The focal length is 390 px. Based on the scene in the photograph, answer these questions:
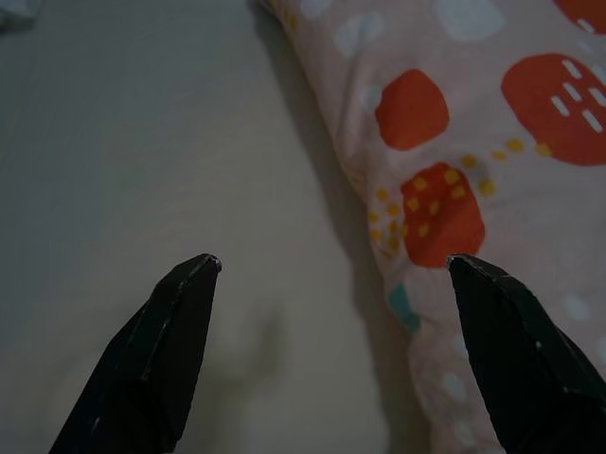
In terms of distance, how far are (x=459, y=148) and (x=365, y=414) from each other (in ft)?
0.687

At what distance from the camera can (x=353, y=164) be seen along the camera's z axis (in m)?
0.303

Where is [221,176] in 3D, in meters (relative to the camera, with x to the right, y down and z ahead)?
(-0.089, -0.051, 0.407)

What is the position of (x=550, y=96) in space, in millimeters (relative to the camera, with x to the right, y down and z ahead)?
(156, -82, 244)

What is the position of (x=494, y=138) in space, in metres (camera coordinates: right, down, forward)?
(0.117, -0.054, 0.238)

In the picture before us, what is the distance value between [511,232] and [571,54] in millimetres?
144

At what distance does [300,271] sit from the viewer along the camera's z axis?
350mm

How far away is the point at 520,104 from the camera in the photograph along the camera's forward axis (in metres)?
0.244

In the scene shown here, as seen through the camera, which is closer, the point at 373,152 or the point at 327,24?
the point at 373,152

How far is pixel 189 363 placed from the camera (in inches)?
3.42

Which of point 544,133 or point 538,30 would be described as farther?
point 538,30

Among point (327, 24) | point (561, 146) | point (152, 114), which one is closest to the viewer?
point (561, 146)

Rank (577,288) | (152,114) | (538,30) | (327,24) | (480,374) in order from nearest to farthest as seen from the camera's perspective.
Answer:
1. (480,374)
2. (577,288)
3. (538,30)
4. (327,24)
5. (152,114)

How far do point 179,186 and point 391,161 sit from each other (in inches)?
9.38

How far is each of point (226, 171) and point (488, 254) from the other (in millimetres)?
277

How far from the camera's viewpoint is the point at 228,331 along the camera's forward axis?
0.332 metres

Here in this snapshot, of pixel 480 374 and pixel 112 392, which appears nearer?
pixel 112 392

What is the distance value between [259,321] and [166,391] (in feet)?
0.875

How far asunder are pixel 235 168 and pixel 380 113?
0.604ft

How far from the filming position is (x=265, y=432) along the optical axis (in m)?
0.299

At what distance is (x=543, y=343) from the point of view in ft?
0.231

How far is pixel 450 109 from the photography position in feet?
0.833

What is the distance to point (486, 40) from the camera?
0.272m
